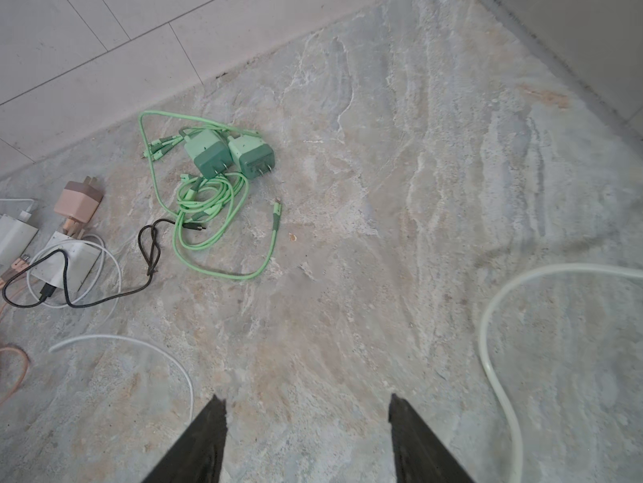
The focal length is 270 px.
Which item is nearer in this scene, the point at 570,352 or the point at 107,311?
the point at 570,352

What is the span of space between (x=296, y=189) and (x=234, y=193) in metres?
0.078

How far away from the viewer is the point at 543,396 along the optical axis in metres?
0.216

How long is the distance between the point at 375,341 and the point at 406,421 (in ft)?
0.590

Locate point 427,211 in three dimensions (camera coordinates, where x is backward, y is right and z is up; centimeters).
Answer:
(-29.4, 11.0, 2.8)

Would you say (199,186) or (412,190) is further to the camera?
(199,186)

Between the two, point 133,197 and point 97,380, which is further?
point 133,197

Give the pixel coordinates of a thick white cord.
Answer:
(485, 349)

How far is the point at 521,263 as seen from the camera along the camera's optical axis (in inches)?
10.17

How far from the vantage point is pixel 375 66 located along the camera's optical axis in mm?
390

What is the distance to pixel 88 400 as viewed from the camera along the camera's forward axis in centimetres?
26.8

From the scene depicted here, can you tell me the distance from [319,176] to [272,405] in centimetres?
23.8

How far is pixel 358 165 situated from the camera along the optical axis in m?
0.331

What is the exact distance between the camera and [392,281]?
0.270 metres

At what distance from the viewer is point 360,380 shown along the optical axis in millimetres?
239

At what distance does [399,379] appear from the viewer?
0.235 m

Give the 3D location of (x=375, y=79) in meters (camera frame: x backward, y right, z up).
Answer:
(-0.381, 0.070, 0.200)

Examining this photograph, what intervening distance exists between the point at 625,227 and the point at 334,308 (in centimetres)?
26.8
